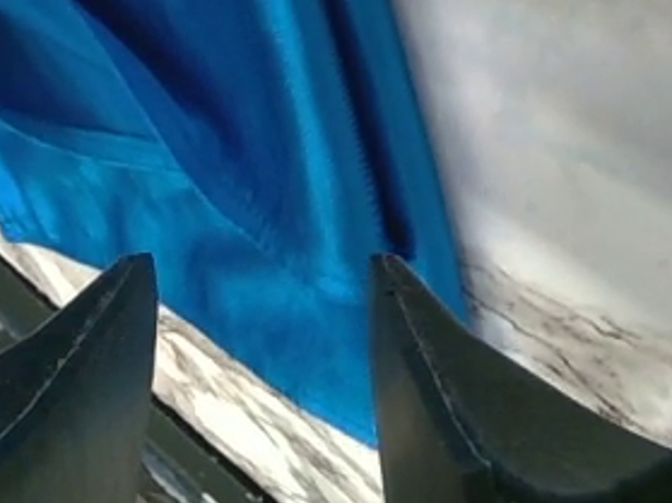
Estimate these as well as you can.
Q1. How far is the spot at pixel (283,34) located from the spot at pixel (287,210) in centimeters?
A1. 4.4

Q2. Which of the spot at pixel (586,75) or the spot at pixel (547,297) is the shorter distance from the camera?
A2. spot at pixel (586,75)

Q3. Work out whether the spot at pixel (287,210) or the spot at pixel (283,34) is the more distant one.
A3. spot at pixel (287,210)

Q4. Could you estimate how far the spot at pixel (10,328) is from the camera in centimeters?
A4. 50.9

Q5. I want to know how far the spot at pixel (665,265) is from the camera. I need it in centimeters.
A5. 16.1

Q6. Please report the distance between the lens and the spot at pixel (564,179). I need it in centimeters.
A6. 16.4

